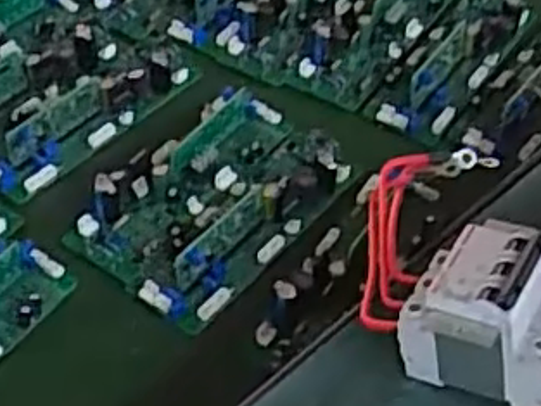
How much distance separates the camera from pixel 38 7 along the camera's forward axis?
0.818 metres

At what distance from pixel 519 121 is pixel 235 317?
10.13 inches

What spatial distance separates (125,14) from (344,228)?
0.267 meters

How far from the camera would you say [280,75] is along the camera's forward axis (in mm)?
779

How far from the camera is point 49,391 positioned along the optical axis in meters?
0.615

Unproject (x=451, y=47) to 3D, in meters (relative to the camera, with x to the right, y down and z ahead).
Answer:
(0.135, -0.115, 0.767)

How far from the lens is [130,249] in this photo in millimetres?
669

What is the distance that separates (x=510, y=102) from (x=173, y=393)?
31.6 cm

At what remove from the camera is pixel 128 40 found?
2.614 feet

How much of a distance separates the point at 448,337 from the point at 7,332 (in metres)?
0.282

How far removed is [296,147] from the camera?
727 mm

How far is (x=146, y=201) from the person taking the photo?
2.275ft

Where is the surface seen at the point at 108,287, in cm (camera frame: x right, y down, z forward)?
(-10.3, 5.4, 65.8)

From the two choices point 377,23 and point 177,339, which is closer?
point 177,339

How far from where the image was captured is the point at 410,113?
747mm

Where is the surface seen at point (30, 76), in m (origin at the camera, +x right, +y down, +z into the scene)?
(-0.177, -0.093, 0.766)

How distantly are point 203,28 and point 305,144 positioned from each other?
15.3cm

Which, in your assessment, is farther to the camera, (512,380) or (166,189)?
(166,189)

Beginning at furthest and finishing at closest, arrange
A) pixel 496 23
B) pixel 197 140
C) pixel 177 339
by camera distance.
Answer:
1. pixel 496 23
2. pixel 197 140
3. pixel 177 339

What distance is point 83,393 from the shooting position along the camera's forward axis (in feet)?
2.017

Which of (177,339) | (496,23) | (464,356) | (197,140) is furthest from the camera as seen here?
(496,23)

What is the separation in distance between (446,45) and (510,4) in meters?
0.084

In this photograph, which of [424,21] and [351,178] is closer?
[351,178]
